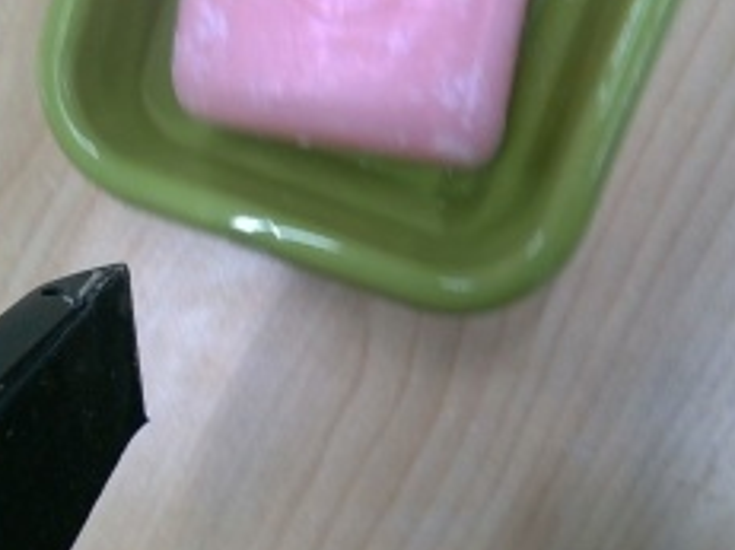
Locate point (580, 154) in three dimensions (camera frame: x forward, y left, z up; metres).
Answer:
(0.106, -0.033, 0.019)

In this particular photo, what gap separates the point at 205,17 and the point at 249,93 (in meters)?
0.013

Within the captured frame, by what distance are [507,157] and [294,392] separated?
0.228 ft

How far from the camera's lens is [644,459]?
0.484ft

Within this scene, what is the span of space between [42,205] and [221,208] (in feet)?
0.207

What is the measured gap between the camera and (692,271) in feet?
0.463

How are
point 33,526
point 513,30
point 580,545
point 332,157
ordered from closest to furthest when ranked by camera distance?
point 33,526, point 513,30, point 332,157, point 580,545

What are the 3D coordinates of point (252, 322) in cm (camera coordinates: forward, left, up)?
(15.2, 2.5, -1.0)

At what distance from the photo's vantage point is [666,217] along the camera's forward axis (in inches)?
5.53

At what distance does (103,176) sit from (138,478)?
7.9 cm

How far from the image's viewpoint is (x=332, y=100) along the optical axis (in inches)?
4.01

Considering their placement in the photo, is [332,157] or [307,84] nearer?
[307,84]

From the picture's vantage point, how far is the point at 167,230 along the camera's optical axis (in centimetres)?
15.1

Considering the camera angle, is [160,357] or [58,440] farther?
[160,357]

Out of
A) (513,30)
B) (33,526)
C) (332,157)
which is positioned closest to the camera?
(33,526)

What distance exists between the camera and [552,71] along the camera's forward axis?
120 mm

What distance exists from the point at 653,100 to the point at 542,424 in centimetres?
7.1

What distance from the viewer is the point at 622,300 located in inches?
5.64

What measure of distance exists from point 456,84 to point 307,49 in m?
0.022

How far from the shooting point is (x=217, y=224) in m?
0.114

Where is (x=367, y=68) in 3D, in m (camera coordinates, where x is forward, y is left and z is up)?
(0.100, 0.000, 0.030)

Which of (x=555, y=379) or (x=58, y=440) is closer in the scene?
(x=58, y=440)

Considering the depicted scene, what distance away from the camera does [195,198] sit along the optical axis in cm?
11.4
